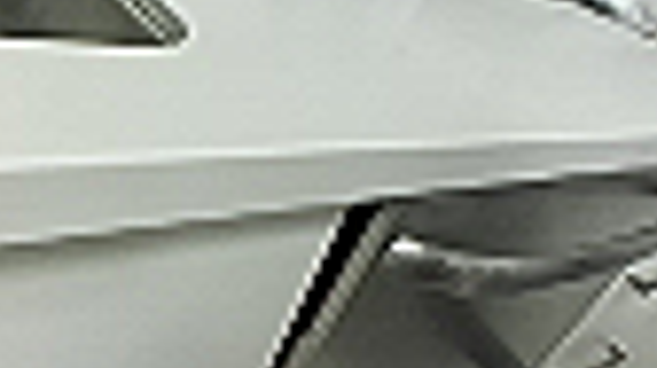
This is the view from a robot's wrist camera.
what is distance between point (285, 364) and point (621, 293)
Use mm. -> 727 mm.
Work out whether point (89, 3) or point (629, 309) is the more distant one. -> Point (629, 309).
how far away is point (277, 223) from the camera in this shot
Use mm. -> 434 mm.
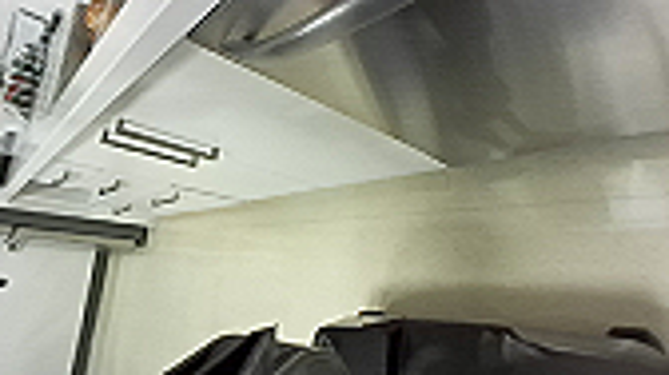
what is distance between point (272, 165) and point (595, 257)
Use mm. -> 808 mm.
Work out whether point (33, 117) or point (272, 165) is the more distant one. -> Point (33, 117).
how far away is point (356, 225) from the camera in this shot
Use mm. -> 1234 mm.
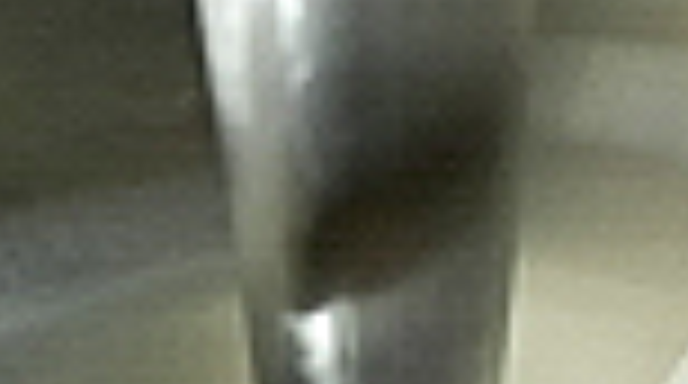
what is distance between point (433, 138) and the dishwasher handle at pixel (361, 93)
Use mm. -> 13 mm.
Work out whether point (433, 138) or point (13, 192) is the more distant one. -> Point (13, 192).
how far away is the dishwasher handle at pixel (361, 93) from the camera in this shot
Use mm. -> 89 mm.
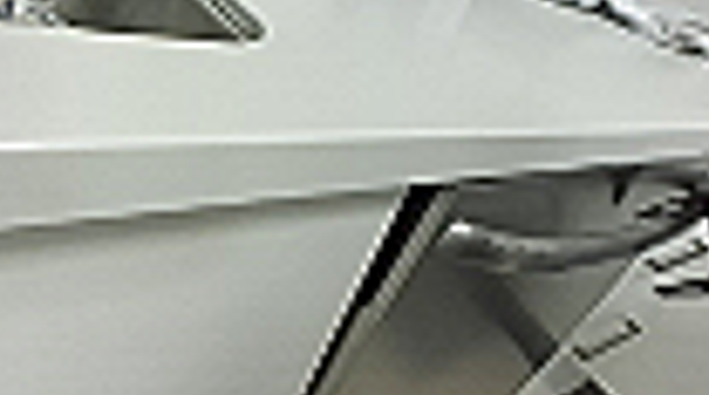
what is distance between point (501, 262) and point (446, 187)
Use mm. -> 101 mm.
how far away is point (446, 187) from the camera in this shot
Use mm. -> 448 mm.
